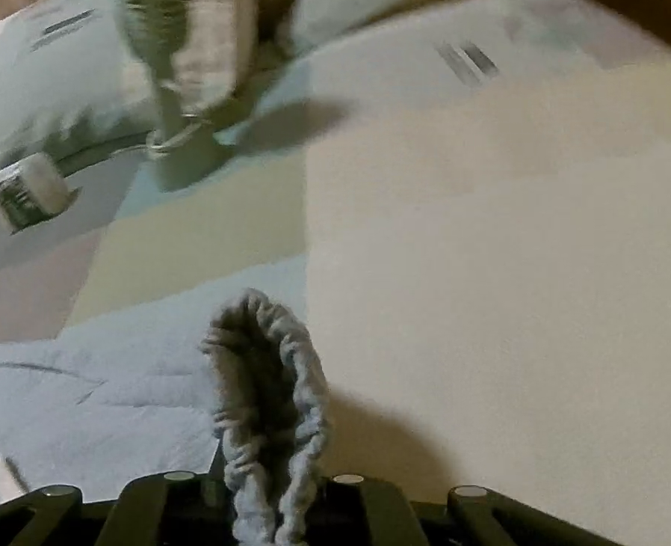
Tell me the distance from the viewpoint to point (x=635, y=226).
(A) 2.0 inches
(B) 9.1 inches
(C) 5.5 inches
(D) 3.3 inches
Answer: (B)
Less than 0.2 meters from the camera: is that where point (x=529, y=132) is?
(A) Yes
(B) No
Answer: (B)
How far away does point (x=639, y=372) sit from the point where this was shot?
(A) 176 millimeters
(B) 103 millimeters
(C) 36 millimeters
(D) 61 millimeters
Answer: (A)
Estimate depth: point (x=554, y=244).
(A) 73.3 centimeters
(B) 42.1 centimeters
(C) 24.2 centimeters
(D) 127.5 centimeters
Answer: (C)
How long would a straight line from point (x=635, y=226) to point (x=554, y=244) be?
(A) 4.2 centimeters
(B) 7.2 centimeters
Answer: (A)
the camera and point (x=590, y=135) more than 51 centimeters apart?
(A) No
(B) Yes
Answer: (A)
